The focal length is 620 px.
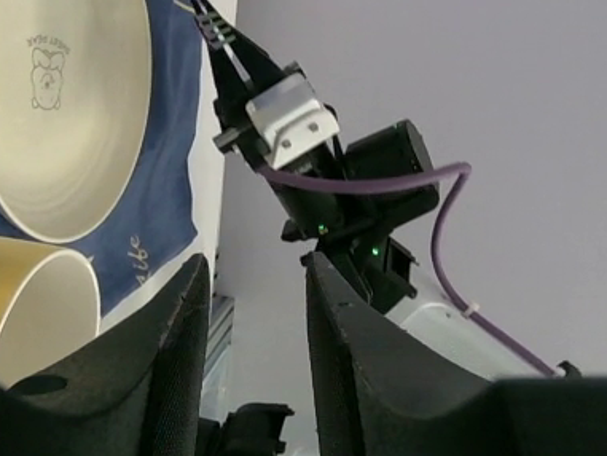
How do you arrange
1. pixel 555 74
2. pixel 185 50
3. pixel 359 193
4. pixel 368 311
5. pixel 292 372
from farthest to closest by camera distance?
pixel 292 372, pixel 555 74, pixel 185 50, pixel 359 193, pixel 368 311

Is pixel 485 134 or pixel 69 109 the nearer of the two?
pixel 69 109

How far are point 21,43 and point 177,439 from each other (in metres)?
0.303

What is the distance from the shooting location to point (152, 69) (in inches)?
19.33

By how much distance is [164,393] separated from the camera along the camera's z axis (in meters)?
0.081

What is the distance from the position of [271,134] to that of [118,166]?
0.123 m

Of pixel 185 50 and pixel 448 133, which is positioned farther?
pixel 448 133

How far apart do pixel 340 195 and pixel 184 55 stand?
0.660ft

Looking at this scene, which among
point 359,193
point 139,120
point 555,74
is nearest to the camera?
point 139,120

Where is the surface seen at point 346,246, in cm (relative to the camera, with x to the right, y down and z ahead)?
(3.3, 1.4, 49.3)

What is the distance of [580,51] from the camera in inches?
31.79

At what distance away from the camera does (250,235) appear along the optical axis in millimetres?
936

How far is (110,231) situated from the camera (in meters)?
0.476

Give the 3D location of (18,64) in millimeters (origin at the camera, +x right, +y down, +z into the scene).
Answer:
(-158, -90, 329)

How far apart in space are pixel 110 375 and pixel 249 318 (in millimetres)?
909

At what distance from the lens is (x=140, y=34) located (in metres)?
0.434

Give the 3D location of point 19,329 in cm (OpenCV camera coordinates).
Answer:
(-12.1, 4.3, 26.0)

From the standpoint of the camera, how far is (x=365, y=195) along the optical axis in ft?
1.572

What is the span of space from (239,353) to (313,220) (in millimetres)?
552

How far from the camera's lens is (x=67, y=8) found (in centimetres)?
36.5

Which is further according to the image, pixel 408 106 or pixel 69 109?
pixel 408 106

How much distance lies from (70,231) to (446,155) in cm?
60.7

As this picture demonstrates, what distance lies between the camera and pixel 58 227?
36.5 cm
